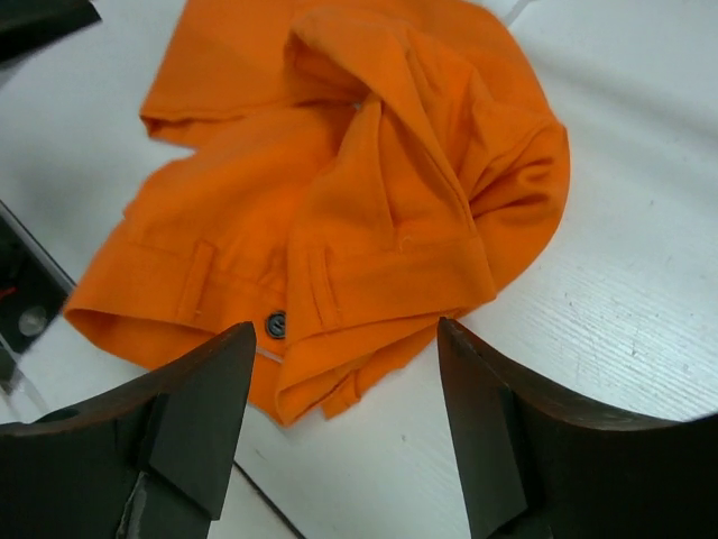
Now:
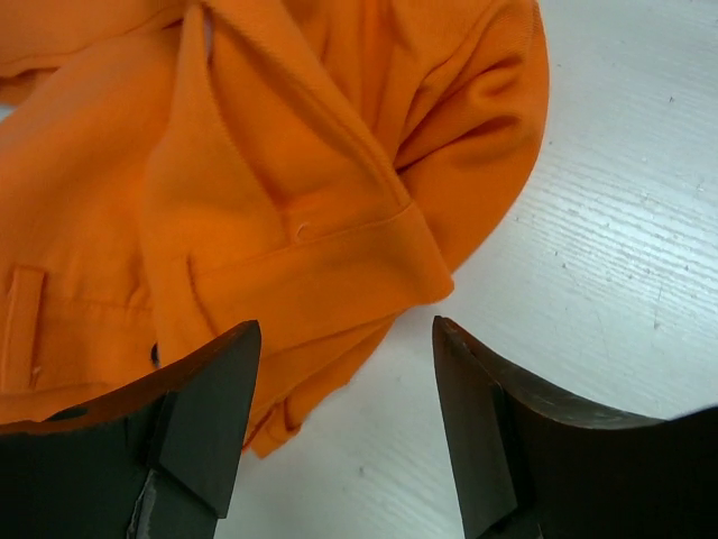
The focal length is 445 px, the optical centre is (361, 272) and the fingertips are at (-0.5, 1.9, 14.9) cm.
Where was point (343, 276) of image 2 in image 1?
[426, 276]
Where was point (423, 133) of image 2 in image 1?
[483, 197]
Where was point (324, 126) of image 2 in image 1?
[434, 178]
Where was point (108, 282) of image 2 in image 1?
[251, 264]
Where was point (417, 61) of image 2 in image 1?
[487, 151]
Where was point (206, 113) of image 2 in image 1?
[370, 160]
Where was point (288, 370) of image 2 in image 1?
[371, 340]
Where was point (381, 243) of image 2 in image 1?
[454, 258]
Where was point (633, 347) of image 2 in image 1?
[616, 366]
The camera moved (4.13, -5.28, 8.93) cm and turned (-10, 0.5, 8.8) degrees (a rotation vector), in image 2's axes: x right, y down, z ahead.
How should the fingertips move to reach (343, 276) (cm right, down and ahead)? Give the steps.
Match in image 1: (426, 276)
Lens distortion: small
Without the rotation = (426, 276) rotated by (10, -0.5, -8.8) degrees = (417, 188)
Shift in y = 188 − 276 = -88 px
Pixels from centre = 188 − 272 = -84 px
Depth = (focal length × move down − pixels from centre × move ahead) ÷ shift = (445 × (-5.28) − (-84) × 8.93) ÷ (-88) = (-2349.6 − (-750.12)) ÷ (-88) = -1599.48 ÷ (-88) = 18.2 cm
Right of the camera = (x − centre x) × depth ÷ focal length = (343 − 361) × 18.2 ÷ 445 = -0.7 cm
Down from the camera = (y − centre y) × depth ÷ focal length = (276 − 272) × 18.2 ÷ 445 = 0.2 cm
From the fingertips = (right, down, depth) − fingertips = (-0.7, 0.2, 18.2) − (-0.5, 1.9, 14.9) = (-0.2, -1.7, 3.3) cm
Would the fingertips close on that exact spot? no
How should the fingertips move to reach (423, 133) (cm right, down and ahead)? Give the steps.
Match in image 1: (483, 197)
Lens distortion: small
Without the rotation = (483, 197) rotated by (10, -0.5, -8.8) degrees = (465, 96)
Shift in x = 465 − 423 = 42 px
Pixels from centre = 465 − 361 = 104 px
Depth = (focal length × move right − pixels from centre × move ahead) ÷ shift = (445 × 4.13 − 104 × 8.93) ÷ 42 = (1837.85 − 928.72) ÷ 42 = 909.13 ÷ 42 = 21.6 cm
Right of the camera = (x − centre x) × depth ÷ focal length = (423 − 361) × 21.6 ÷ 445 = 3.0 cm
Down from the camera = (y − centre y) × depth ÷ focal length = (133 − 272) × 21.6 ÷ 445 = -6.7 cm
From the fingertips = (right, down, depth) − fingertips = (3.0, -6.7, 21.6) − (-0.5, 1.9, 14.9) = (3.5, -8.6, 6.7) cm
Would the fingertips close on that exact spot? no
